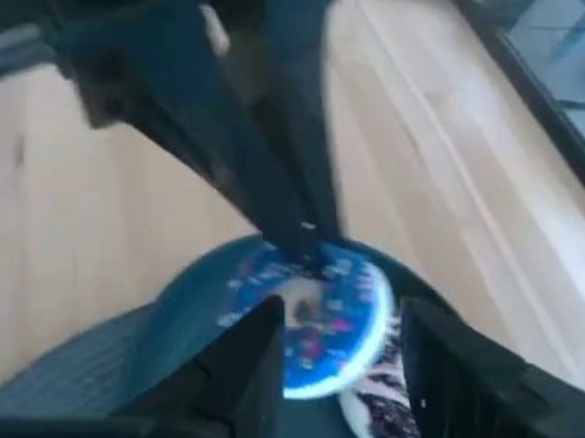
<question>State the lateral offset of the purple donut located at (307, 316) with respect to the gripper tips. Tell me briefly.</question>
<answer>Roughly 0.8cm left.</answer>
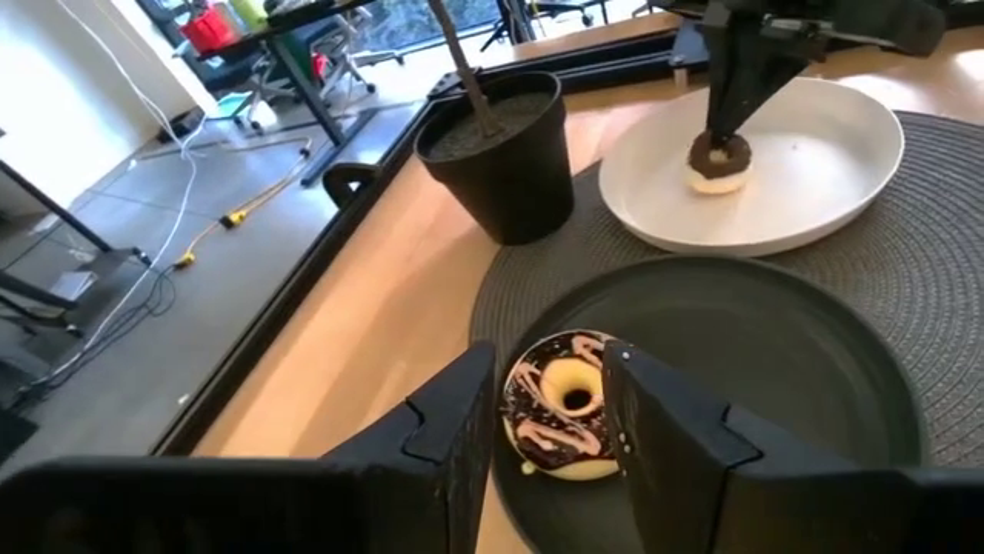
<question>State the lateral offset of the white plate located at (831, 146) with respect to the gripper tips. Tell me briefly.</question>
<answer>Roughly 22.9cm right.</answer>
